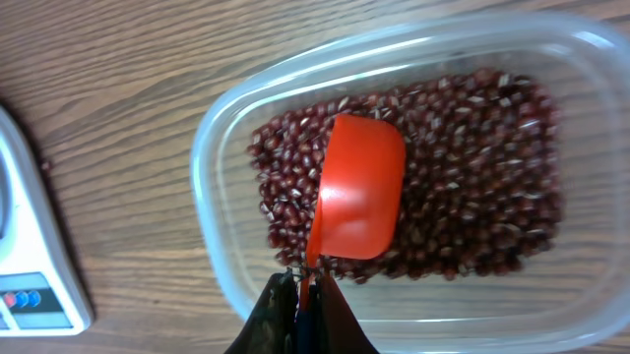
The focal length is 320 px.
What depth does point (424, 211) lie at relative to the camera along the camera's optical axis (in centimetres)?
15.0

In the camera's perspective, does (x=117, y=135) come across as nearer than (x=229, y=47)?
No

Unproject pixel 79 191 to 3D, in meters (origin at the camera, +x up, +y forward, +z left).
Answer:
(-0.012, 0.244, 0.180)

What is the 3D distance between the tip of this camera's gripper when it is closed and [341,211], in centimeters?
3.7

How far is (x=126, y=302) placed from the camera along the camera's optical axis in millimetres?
256

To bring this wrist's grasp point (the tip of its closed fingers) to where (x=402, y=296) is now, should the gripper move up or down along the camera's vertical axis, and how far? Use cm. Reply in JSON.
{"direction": "down", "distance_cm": 4.0}

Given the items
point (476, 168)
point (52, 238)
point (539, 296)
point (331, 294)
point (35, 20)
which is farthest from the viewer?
point (52, 238)

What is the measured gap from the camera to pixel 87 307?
259 mm

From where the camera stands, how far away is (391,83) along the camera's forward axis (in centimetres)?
17.0

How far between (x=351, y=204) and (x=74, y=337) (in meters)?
0.307

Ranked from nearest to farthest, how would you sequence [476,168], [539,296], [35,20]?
[476,168], [539,296], [35,20]

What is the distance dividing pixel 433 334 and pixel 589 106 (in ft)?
0.496

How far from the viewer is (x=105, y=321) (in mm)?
266

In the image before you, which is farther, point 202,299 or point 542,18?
point 202,299

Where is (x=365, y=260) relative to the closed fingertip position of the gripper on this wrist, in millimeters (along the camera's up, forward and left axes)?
(-8, 67, -27)

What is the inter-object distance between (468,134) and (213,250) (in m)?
0.177

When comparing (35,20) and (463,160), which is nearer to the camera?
(463,160)

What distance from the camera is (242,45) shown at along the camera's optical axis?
0.620ft

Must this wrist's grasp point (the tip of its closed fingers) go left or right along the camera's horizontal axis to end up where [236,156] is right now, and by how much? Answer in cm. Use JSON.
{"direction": "left", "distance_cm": 4.8}

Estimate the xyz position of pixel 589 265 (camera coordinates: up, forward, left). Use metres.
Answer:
(-0.047, 0.167, -0.146)

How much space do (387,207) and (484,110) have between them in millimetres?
58

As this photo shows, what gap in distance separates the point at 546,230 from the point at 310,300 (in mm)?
114

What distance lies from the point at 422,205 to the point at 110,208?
0.224m

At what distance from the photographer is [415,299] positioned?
19.5cm

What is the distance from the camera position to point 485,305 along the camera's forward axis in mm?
185

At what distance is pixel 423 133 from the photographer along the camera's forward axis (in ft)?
0.470

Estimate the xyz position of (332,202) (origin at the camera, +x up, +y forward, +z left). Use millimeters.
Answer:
(-10, 122, -8)
